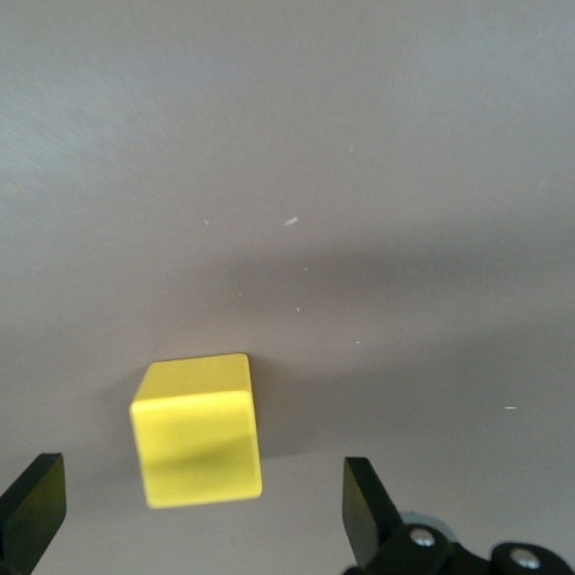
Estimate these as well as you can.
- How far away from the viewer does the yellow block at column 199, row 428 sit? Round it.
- 19 cm.
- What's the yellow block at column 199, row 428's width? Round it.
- 5 cm.
